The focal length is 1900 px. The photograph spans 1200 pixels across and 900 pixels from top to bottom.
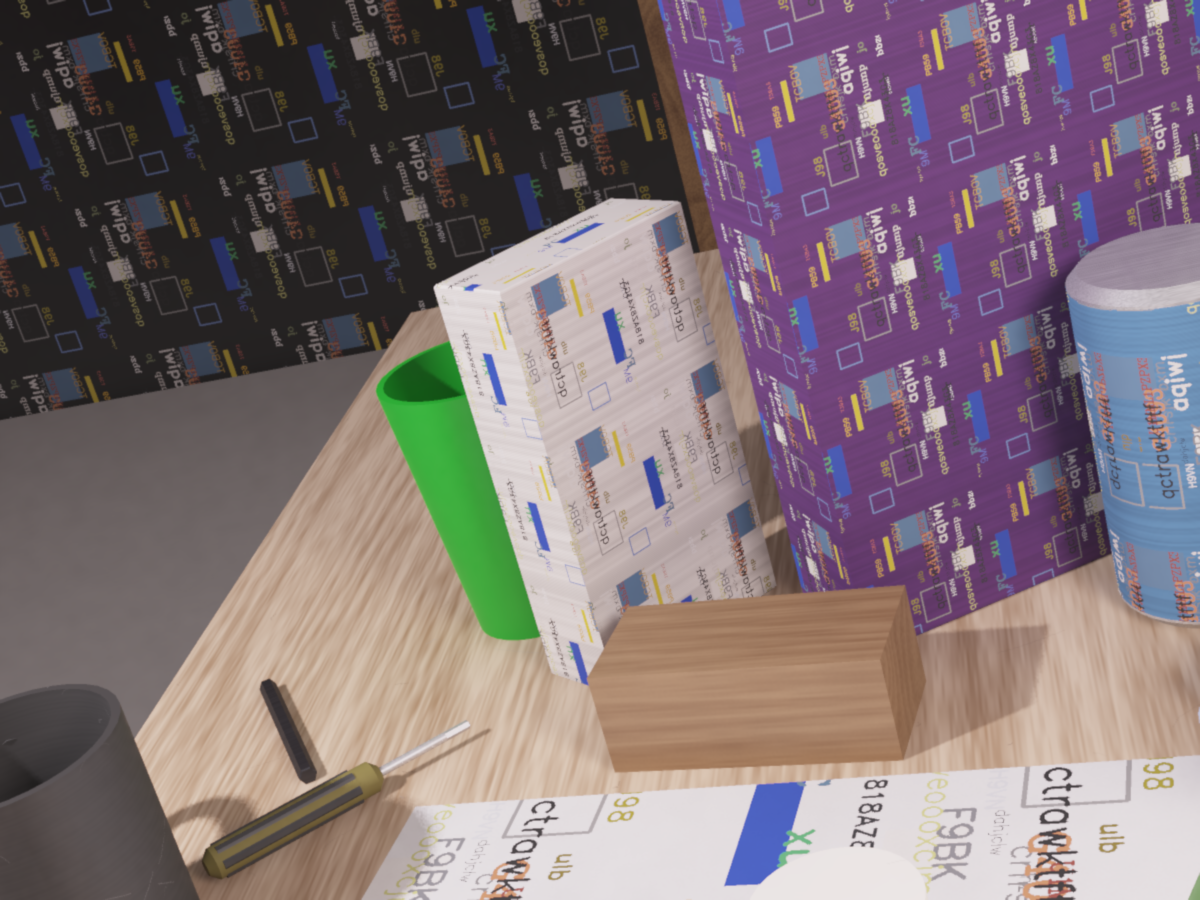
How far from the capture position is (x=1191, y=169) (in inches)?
25.95

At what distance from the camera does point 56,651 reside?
2646 millimetres

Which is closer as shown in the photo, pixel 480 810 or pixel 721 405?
pixel 480 810

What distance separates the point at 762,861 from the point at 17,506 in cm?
288.3

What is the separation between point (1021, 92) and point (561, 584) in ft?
0.77

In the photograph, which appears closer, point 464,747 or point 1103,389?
point 1103,389

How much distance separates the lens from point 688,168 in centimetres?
302.5

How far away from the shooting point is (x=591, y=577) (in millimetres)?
675

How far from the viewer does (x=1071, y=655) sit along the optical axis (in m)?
0.64

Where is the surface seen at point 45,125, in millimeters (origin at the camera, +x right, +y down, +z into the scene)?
(-1018, -596, 3486)

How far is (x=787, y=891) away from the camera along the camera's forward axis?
0.32 metres

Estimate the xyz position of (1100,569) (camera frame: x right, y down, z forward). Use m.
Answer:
(0.181, 0.043, 0.686)

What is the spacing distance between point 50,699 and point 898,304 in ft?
1.00

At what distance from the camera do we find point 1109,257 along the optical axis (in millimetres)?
623

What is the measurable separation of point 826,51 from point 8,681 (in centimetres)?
222.2

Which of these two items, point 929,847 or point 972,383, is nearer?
point 929,847

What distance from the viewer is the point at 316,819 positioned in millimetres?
656

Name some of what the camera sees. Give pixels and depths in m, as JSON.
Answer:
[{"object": "screwdriver", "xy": [307, 812], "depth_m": 0.655}, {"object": "block", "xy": [760, 681], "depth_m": 0.610}]
